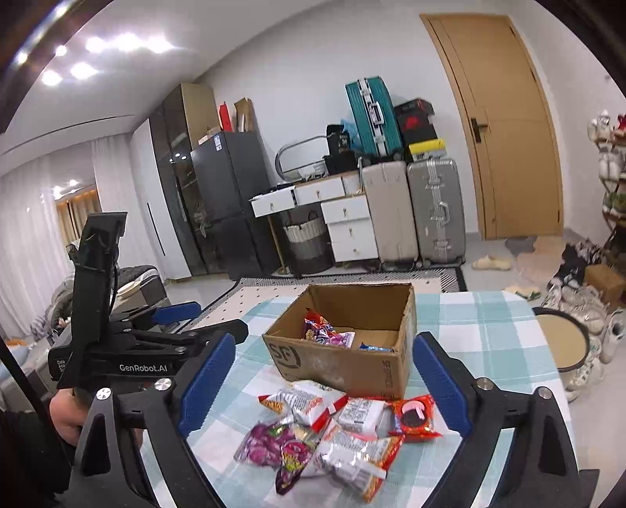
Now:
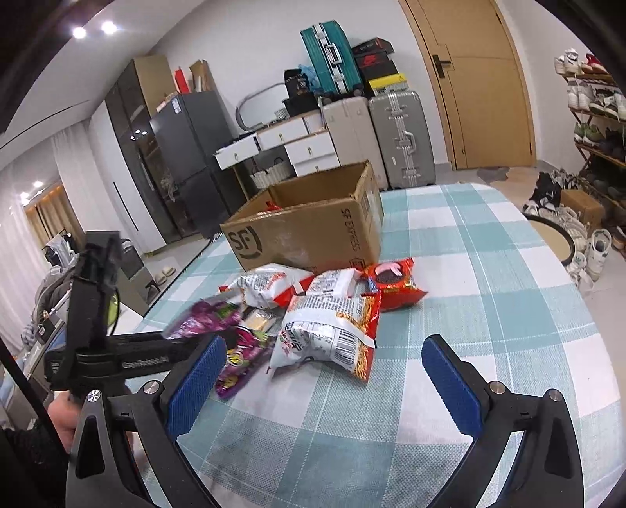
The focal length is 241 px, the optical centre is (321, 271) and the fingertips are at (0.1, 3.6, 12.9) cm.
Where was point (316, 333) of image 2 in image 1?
[341, 468]
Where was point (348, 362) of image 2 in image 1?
[359, 490]
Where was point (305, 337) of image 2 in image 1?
[332, 467]
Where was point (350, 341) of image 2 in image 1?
[365, 477]
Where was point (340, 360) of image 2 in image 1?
[354, 488]
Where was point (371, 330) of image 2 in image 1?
[386, 464]
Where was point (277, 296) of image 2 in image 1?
[314, 422]
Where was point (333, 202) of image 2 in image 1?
[376, 352]
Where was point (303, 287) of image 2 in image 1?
[336, 409]
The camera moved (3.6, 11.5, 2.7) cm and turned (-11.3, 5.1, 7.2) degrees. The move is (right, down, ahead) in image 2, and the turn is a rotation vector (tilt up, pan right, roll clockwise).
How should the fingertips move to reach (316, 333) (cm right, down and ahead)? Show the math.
In image 1: (341, 468)
Lens distortion: too large to triangulate
Depth ≈ 20.3 cm
Right of the camera ≈ -0.5 cm
Down from the camera ≈ 5.4 cm
From the fingertips = (right, down, depth) - fingertips = (-0.5, 5.4, 20.3) - (0.1, 3.6, 12.9) = (-0.6, 1.8, 7.4) cm
Is that point where the fingertips would close? no
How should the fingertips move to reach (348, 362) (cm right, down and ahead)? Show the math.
In image 1: (359, 490)
Lens distortion: too large to triangulate
Depth ≈ 19.8 cm
Right of the camera ≈ 2.3 cm
Down from the camera ≈ 7.9 cm
From the fingertips = (right, down, depth) - fingertips = (2.3, 7.9, 19.8) - (0.1, 3.6, 12.9) = (2.2, 4.3, 6.9) cm
Is that point where the fingertips would close? no
